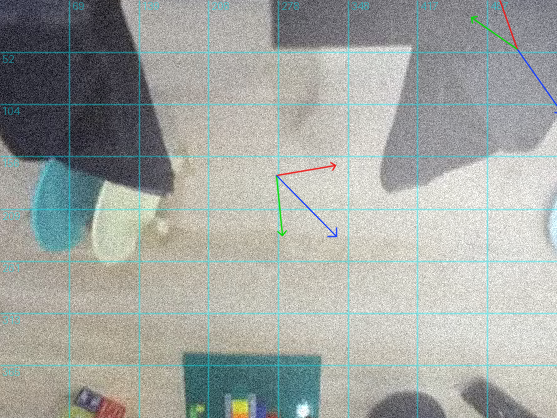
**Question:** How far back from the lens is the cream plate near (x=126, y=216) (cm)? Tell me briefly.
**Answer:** 41.0 centimetres or so.

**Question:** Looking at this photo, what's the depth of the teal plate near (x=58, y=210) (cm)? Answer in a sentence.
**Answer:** I'd say 39.4 centimetres.

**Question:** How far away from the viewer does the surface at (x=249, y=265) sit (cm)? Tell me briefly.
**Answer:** Estimated at 49.5 centimetres.

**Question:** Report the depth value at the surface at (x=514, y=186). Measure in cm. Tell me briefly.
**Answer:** About 46.4 centimetres.

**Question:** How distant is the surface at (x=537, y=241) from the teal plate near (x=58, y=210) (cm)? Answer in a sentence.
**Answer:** It's about 47.1 centimetres.

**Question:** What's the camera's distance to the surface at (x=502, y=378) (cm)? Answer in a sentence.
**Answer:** It's about 53.6 centimetres away.

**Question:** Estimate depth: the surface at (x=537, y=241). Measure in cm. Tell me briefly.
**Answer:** Somewhere near 48.2 centimetres.

